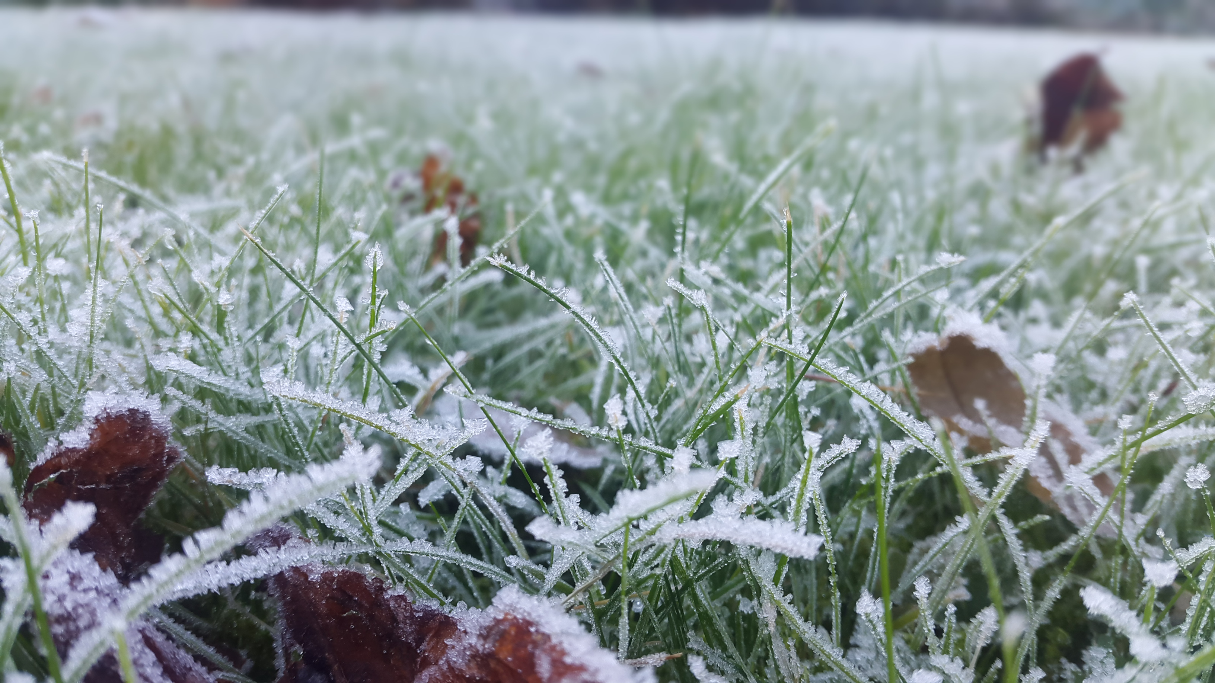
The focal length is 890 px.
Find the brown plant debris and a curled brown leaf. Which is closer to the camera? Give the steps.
Brown plant debris: pixel (1000, 413), depth ≈ 21.4 cm
Curled brown leaf: pixel (424, 636), depth ≈ 15.8 cm
Compare the depths: 15.8 < 21.4
Closer to the camera: curled brown leaf
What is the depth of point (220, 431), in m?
0.190
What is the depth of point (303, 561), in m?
0.160
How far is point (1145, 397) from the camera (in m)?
0.228
